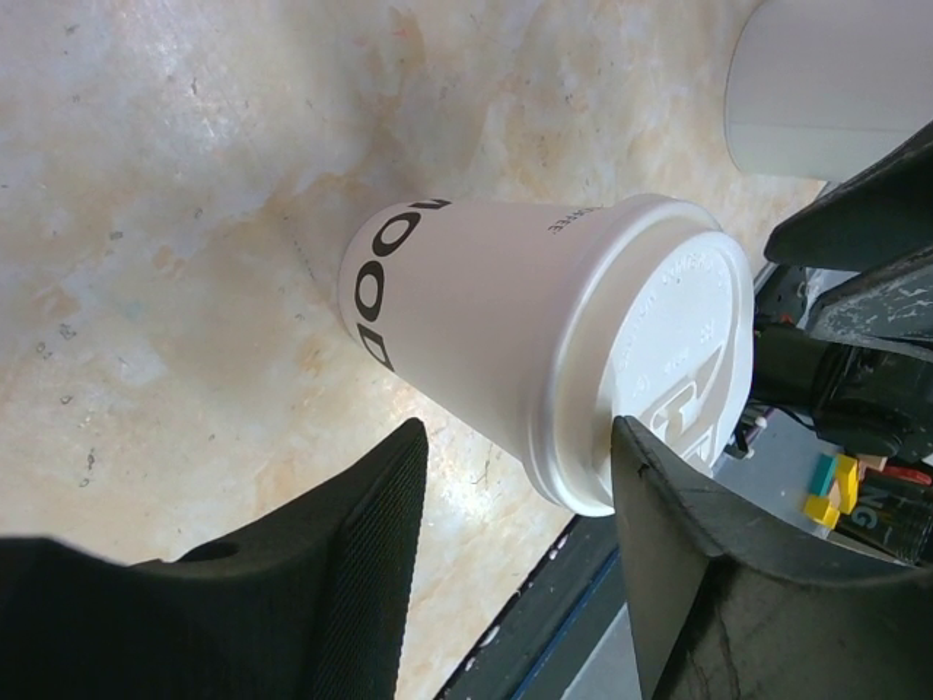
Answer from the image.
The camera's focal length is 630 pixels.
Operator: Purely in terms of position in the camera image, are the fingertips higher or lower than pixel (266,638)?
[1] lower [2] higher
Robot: 2
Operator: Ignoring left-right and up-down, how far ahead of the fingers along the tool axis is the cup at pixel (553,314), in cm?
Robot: 1.5cm.
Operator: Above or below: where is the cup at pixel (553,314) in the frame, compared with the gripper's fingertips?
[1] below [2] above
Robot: 2
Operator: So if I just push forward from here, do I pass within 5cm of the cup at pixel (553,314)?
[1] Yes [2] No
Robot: 1
